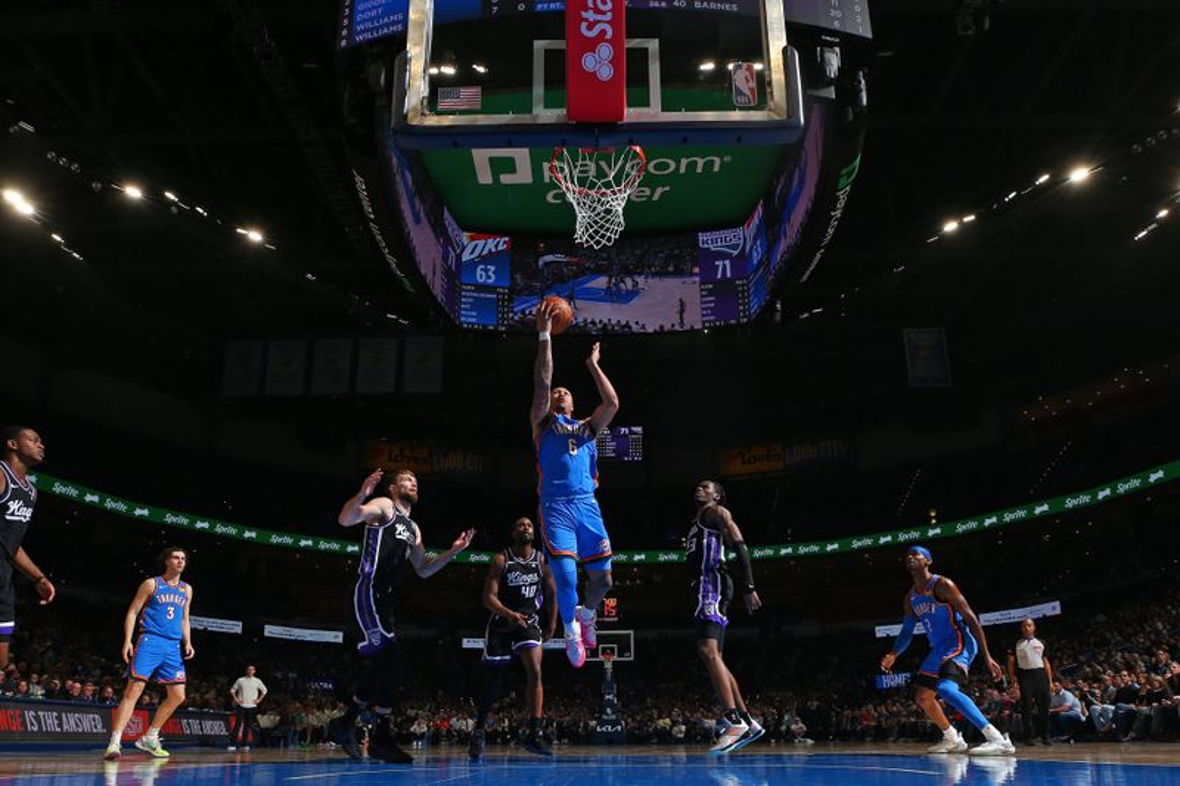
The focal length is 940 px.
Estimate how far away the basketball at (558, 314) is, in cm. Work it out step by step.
Edge pixels: (550, 295), (561, 333)
Actual span ~ 29.0 cm
Span in pixels = sqrt((561 - 550)**2 + (333 - 295)**2) = 40 px
Depth = focal length * actual span / span in pixels = 940 * 29.0 / 40 = 681.5 cm
